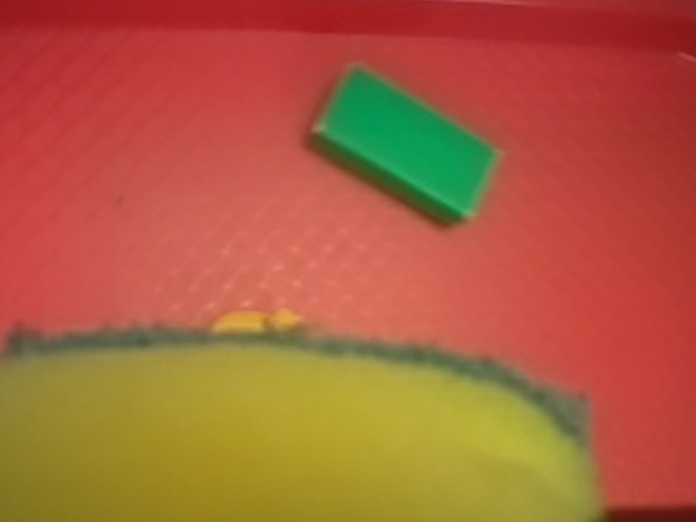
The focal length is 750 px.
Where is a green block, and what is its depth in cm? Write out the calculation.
Position in the image: (395, 141)
Edges: (330, 103), (484, 194)
Size in pixels = sqrt((484 - 330)^2 + (194 - 103)^2) = 179 px
Real size ≈ 6.0 cm
Distance = focal length * real size / size in pixels = 750 * 6.0 / 179 = 25.1 cm
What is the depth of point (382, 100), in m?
0.247
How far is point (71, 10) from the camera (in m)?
0.231
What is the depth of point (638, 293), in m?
0.279
